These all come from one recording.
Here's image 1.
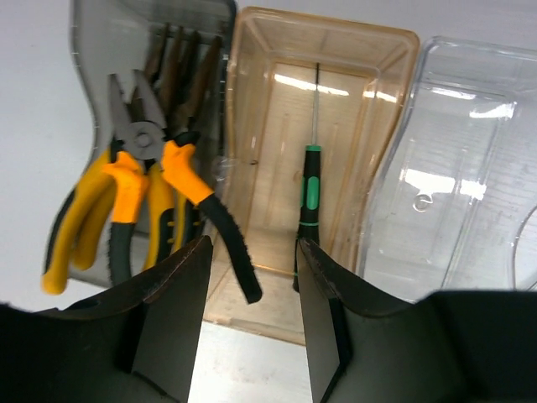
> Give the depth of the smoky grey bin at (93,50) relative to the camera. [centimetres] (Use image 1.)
22.2 cm.
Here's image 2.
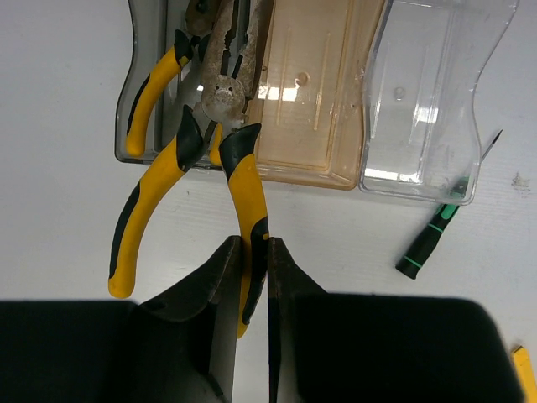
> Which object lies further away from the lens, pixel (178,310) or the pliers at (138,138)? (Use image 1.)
The pliers at (138,138).
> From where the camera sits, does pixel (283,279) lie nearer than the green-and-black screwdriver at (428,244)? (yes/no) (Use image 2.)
Yes.
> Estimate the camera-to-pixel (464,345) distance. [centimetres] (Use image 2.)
3.1 cm.
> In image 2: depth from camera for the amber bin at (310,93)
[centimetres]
27.1 cm.
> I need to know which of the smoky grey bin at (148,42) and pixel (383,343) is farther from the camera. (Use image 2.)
The smoky grey bin at (148,42).
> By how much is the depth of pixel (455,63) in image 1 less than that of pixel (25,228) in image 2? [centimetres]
9.9 cm.
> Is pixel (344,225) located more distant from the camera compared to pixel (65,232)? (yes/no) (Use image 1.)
Yes.
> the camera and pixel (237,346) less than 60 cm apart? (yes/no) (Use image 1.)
Yes.
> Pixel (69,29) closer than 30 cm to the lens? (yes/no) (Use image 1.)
Yes.
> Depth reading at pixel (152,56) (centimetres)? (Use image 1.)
19.1 cm.
